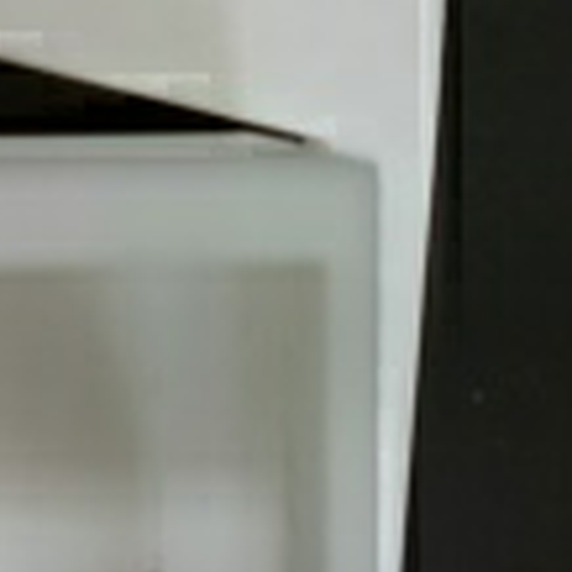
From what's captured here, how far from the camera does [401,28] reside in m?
0.156

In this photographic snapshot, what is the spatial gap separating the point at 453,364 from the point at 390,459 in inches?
1.79

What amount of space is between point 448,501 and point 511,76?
57mm

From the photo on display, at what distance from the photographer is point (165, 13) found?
0.150 metres

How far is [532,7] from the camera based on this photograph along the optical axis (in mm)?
190

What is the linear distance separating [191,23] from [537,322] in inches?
3.65

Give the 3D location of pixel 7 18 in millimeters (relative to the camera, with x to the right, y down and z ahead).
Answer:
(-50, -27, 146)

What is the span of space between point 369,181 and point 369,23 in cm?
1.7

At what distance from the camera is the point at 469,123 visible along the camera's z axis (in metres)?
0.189

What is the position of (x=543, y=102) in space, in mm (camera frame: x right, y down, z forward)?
(59, -24, 191)

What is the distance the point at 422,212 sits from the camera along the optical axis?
0.520ft

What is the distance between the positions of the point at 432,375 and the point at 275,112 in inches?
2.33

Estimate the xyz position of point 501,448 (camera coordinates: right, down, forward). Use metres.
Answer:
(0.050, 0.021, 0.195)

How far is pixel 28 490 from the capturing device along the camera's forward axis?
0.168 metres

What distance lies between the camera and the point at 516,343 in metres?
0.194

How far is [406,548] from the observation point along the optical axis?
0.631 feet

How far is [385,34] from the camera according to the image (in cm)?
15.6
